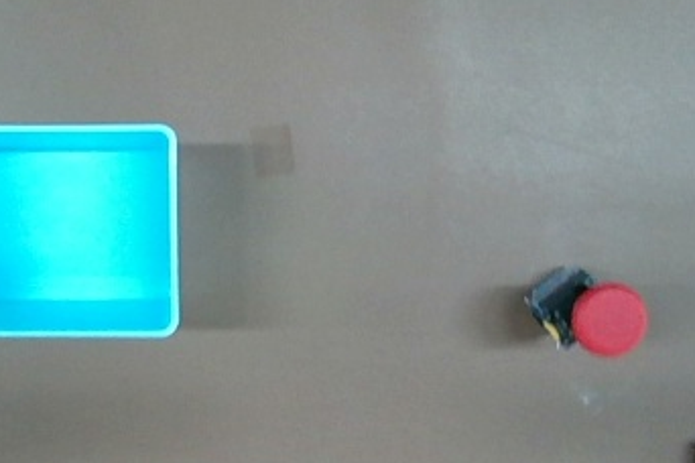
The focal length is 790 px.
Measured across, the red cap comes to 4.0 centimeters.
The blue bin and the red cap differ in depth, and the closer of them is the red cap.
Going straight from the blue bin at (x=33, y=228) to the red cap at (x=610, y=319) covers 32.8 centimeters.
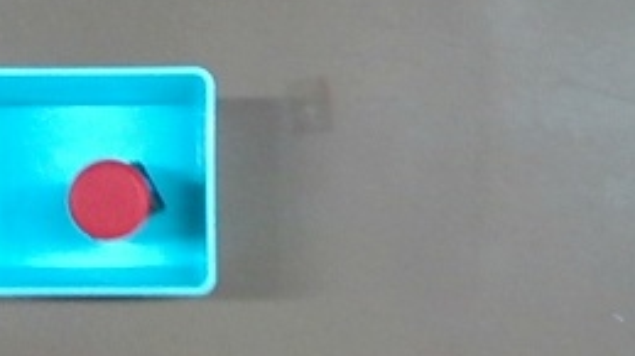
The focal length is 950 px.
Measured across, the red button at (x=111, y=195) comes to 4.0 centimeters.
